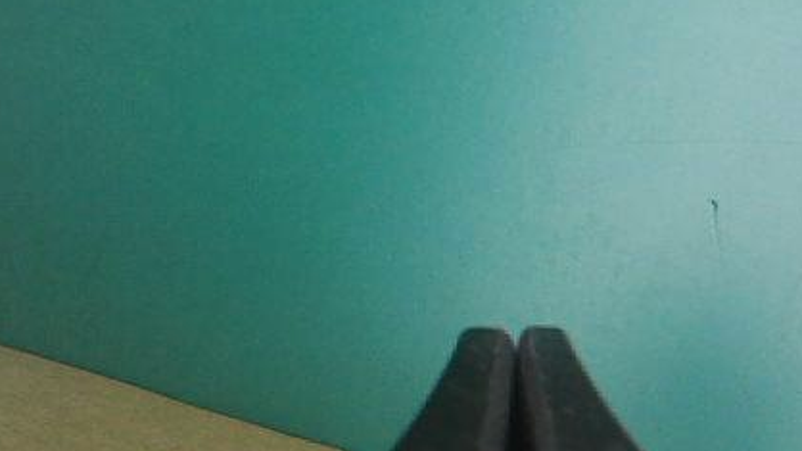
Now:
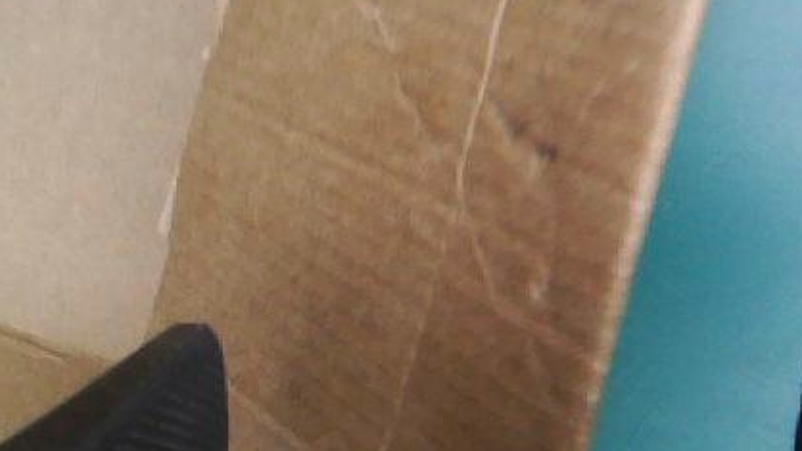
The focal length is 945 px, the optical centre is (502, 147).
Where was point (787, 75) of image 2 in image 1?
hidden
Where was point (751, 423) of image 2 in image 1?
out of view
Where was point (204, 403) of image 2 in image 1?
on the gripper
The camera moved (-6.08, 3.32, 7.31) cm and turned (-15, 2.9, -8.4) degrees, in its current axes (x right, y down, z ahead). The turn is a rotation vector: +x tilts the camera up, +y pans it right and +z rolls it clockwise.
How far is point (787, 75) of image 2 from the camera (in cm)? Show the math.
In image 1: hidden, so can't triangulate
Estimated depth ≈ 22.5 cm
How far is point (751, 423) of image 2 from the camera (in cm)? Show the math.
In image 1: out of view, so can't triangulate
Estimated depth ≈ 22.8 cm
